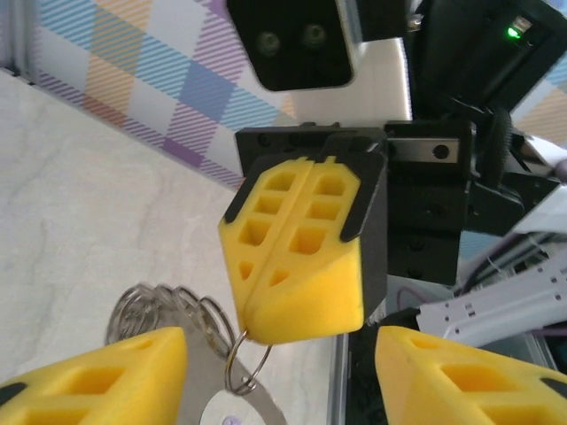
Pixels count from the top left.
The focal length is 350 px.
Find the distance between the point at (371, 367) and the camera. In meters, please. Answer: about 0.506 m
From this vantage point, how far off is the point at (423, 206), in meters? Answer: about 0.141 m
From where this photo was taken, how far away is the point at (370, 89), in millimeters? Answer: about 135 mm
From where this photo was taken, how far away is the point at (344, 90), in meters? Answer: about 0.137 m
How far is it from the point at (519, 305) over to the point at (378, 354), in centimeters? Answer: about 37.9 cm
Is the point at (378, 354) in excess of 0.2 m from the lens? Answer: nope
